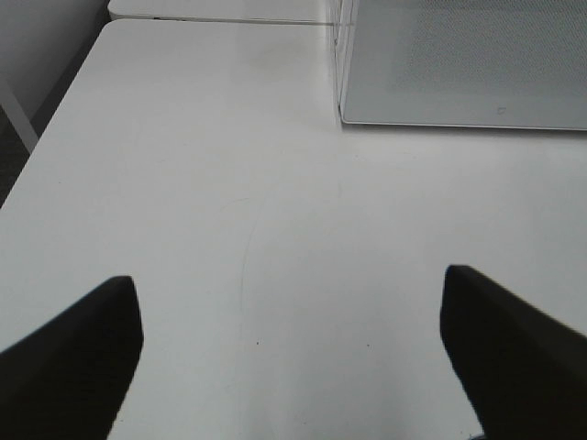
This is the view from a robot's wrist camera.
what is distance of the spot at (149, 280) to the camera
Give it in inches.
It's roughly 16.2 in from the lens.

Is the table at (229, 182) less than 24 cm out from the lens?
no

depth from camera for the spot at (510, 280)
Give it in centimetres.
Its depth is about 41.6 cm.

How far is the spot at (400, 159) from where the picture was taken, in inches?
Depth: 20.4 in.

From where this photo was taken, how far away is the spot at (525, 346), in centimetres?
I'd say 8.4 cm.

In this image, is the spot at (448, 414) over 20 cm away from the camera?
yes

